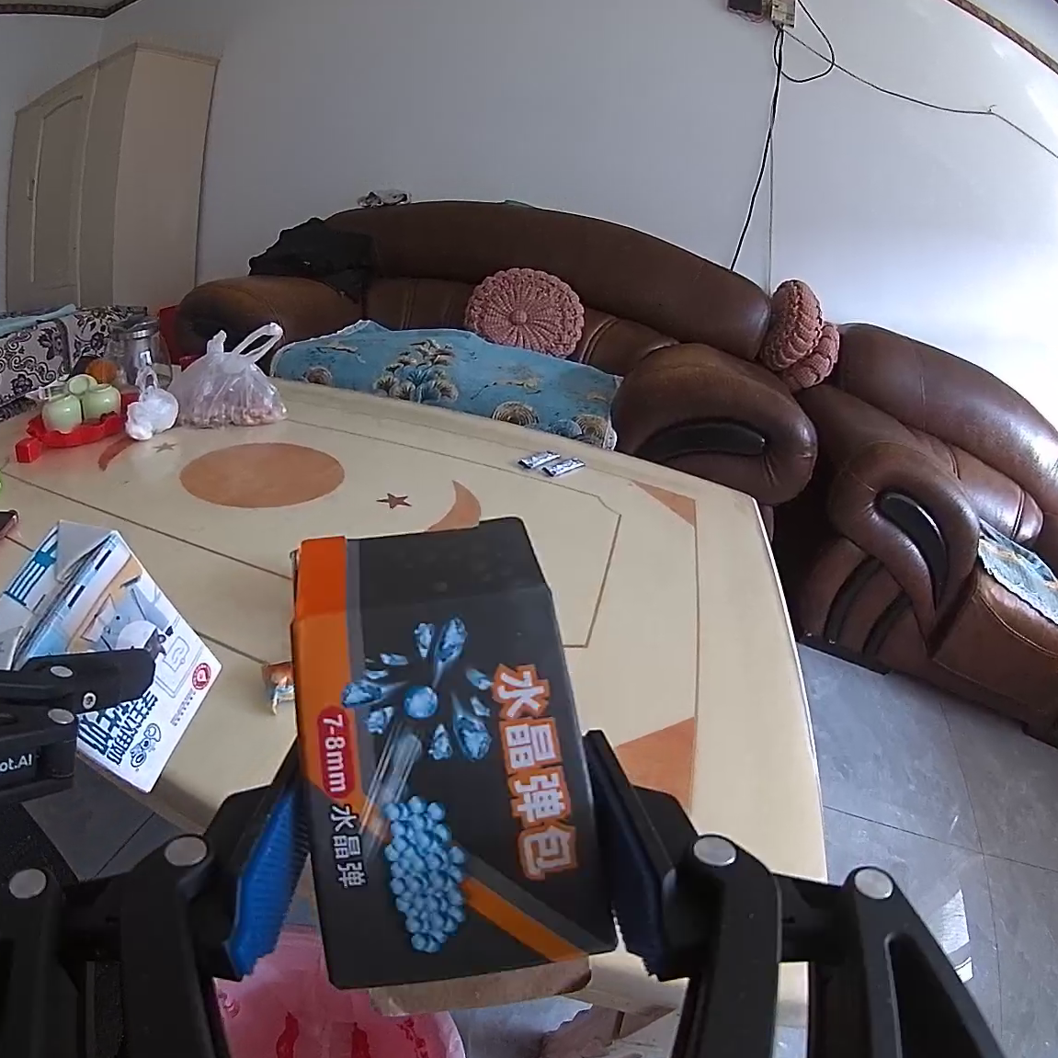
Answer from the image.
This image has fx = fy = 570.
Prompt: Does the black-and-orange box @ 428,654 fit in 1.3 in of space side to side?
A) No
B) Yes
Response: A)

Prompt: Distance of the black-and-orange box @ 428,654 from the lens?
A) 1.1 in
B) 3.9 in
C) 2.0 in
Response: B)

